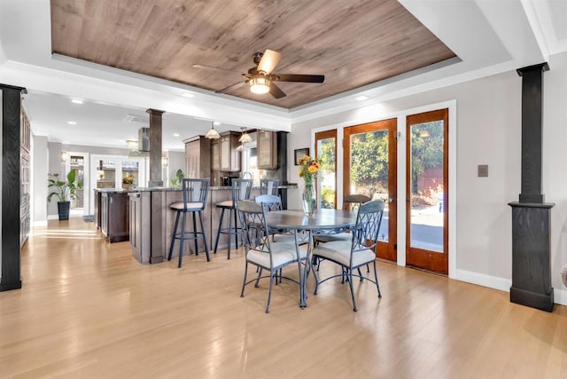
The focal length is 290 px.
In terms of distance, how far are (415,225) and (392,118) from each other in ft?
4.76

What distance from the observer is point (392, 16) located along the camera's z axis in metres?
2.29

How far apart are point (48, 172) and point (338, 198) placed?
825cm

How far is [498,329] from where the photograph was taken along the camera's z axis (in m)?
2.18

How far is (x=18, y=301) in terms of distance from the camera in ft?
8.68

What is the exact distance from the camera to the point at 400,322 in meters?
2.28

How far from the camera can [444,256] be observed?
343 cm

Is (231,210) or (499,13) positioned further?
(231,210)

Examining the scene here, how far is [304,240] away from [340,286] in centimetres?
62

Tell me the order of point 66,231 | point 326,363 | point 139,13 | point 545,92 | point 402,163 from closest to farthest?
1. point 326,363
2. point 139,13
3. point 545,92
4. point 402,163
5. point 66,231

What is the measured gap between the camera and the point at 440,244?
3479 millimetres

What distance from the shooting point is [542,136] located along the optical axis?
267cm

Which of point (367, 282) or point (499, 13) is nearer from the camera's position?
point (499, 13)

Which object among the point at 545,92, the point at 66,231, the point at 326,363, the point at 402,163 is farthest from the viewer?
the point at 66,231

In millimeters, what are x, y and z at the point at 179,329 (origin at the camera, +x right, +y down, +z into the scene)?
(-777, 1045, 2170)

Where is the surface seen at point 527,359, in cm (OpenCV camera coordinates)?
(152, 106, 181)

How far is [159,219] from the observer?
3994 millimetres

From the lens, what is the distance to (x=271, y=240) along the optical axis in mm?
3141

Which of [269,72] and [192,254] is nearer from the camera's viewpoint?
[269,72]

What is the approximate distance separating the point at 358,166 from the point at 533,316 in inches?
102

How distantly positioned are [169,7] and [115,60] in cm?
131

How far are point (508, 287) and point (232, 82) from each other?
388 centimetres

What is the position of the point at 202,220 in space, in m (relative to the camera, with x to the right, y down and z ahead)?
(-1.18, 0.45, 4.24)
